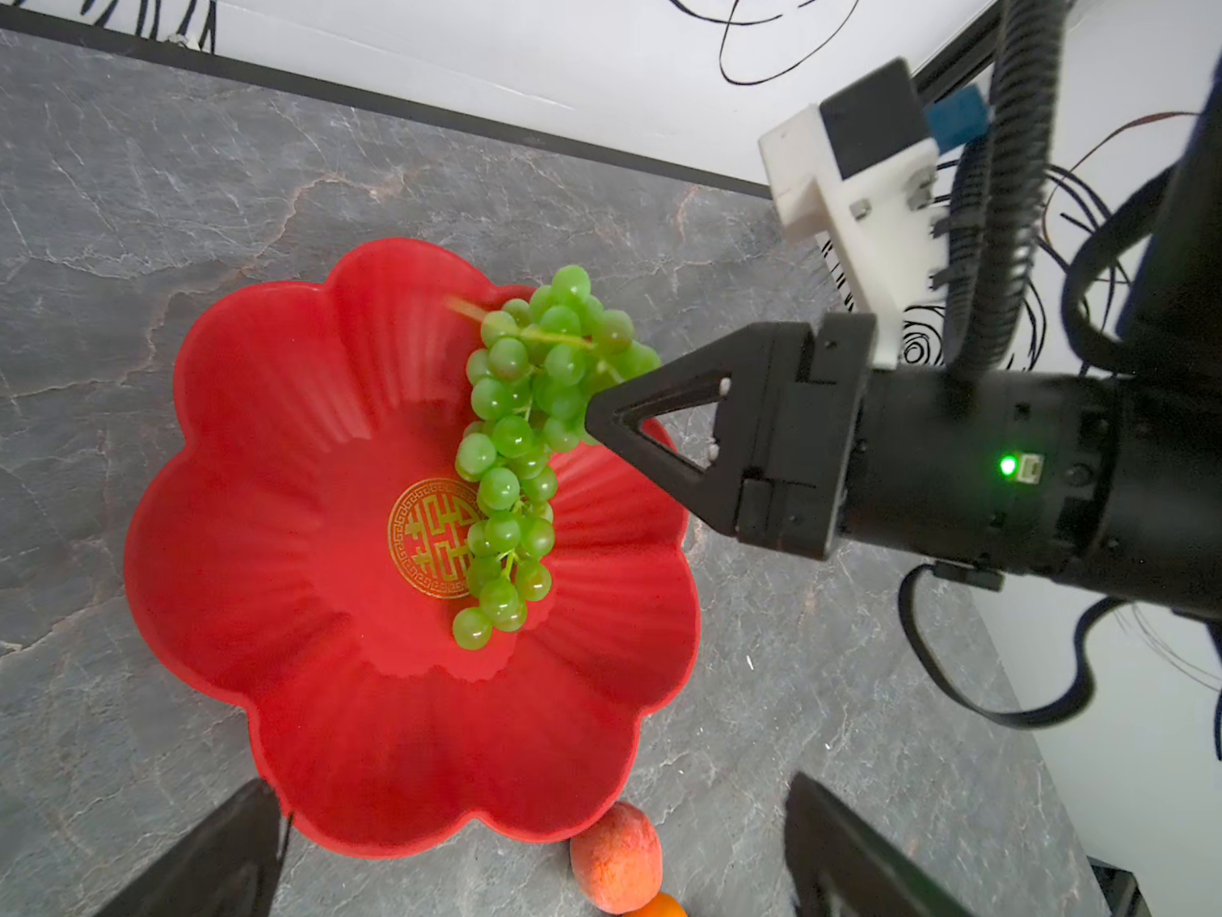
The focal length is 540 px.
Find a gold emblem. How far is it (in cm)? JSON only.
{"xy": [432, 538], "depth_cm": 27.5}
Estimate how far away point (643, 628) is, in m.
0.283
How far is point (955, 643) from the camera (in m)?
0.496
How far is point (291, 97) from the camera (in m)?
0.319
